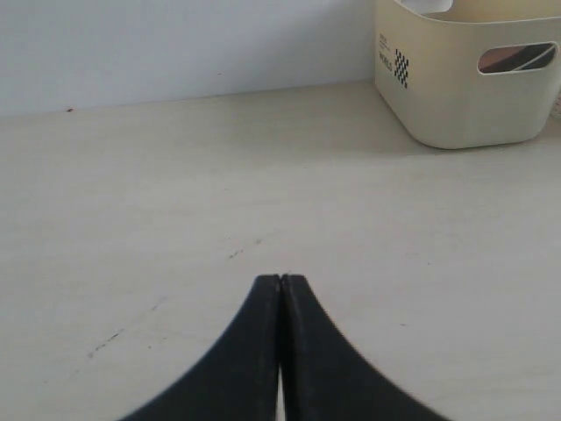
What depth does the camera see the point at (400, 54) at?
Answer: Depth: 20 inches.
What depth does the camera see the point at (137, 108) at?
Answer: Depth: 25 inches.
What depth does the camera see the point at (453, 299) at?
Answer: Depth: 13 inches.
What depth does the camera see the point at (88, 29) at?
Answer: Depth: 23 inches.
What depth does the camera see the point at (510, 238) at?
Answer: Depth: 14 inches.
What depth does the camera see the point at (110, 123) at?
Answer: Depth: 24 inches.
